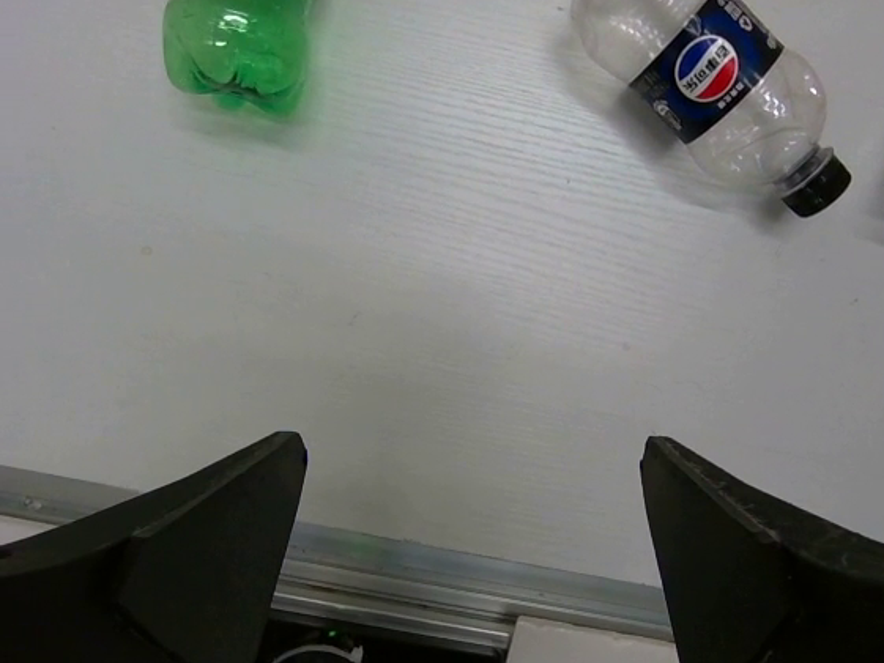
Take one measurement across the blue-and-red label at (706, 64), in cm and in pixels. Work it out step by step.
True span ≈ 3.9 cm
Endpoints: (678, 36), (741, 99)
Span in the image = √((741 - 678)² + (99 - 36)²) = 89 px
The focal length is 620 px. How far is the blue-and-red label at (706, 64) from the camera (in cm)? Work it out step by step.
Distance from the camera = focal length · true span / span in the image = 620 · 3.9 / 89 = 27.2 cm
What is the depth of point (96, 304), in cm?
31.9
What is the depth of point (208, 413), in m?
0.33
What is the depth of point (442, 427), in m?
0.34
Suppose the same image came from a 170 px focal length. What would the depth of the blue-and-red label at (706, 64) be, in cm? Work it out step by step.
Distance from the camera = focal length · true span / span in the image = 170 · 3.9 / 89 = 7.4 cm
